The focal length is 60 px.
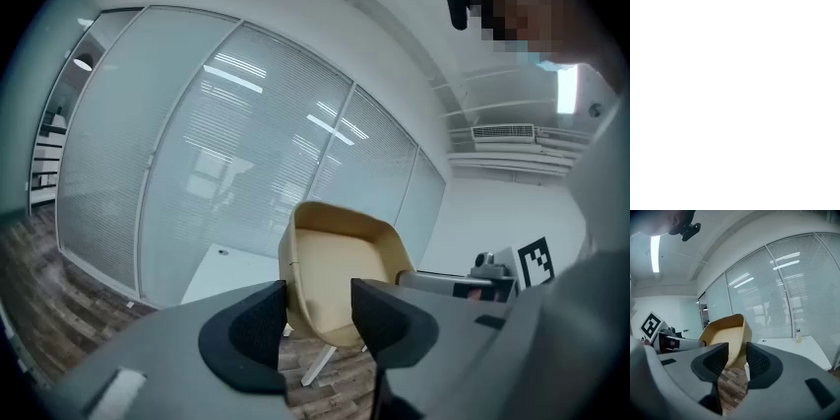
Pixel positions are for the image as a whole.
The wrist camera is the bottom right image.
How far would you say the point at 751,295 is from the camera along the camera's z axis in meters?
1.045

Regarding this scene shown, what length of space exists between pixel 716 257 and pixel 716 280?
0.794 meters

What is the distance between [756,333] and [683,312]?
293.0cm

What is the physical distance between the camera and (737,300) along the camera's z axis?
4.125 ft

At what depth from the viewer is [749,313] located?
1124 millimetres

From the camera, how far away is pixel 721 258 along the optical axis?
1.363 metres

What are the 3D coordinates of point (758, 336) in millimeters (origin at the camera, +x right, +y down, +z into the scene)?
(426, 388, 1049)

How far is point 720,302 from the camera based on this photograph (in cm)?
161.0

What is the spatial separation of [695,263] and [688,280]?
43.65 inches

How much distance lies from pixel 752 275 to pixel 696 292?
9.089 ft

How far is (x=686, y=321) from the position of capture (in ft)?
7.673

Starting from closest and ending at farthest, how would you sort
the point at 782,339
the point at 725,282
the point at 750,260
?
the point at 782,339, the point at 750,260, the point at 725,282

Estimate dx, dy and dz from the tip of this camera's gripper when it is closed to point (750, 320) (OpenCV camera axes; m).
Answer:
(0.285, 0.053, 1.018)

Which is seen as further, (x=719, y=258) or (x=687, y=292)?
(x=687, y=292)

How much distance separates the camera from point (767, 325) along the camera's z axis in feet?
3.038

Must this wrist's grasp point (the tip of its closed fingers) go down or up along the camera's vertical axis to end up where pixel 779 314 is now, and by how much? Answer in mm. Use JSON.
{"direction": "up", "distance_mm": 64}

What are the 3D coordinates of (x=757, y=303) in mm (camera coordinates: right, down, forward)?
(385, -192, 996)

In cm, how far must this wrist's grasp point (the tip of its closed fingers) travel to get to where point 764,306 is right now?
96.6

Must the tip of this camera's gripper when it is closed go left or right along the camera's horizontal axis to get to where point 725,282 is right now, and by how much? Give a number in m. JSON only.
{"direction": "left", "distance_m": 0.254}

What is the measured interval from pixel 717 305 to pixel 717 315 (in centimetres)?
26.6

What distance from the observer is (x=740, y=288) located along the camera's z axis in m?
1.161

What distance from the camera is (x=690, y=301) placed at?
8.130 ft

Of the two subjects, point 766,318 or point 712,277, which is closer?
point 766,318

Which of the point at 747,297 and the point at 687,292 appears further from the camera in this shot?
the point at 687,292

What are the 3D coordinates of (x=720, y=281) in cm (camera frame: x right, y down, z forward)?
(-38.2, -88.9, 149.9)

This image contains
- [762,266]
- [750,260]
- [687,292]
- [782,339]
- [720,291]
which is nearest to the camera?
[782,339]

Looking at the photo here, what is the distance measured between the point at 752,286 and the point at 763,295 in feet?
0.850
